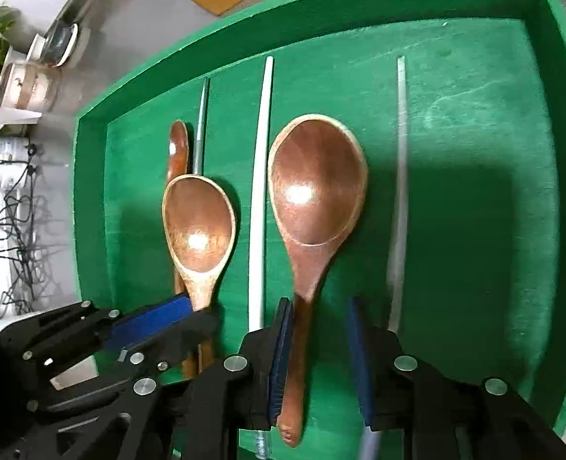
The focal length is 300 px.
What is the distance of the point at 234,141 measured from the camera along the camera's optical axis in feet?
0.518

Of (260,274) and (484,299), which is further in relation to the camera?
(260,274)

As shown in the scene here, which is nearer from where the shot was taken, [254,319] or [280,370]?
[280,370]

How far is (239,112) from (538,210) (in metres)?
0.155

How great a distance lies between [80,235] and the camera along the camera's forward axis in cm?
20.7

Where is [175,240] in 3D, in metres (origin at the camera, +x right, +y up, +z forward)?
(-0.058, -0.006, 0.156)

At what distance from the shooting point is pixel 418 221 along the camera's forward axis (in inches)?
4.52

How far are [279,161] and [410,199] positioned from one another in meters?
0.058

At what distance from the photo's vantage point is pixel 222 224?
5.89 inches

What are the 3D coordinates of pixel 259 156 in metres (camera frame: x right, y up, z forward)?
(-0.012, 0.037, 0.146)

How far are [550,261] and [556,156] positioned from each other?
0.044 meters

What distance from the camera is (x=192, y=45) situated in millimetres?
135

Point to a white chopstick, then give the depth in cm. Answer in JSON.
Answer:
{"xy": [260, 187], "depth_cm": 14.6}

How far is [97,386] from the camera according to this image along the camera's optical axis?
0.092m

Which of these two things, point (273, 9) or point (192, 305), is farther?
point (192, 305)

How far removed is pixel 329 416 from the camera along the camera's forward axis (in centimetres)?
13.9

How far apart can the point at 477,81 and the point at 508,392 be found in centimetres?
11.9

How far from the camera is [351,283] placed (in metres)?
0.130
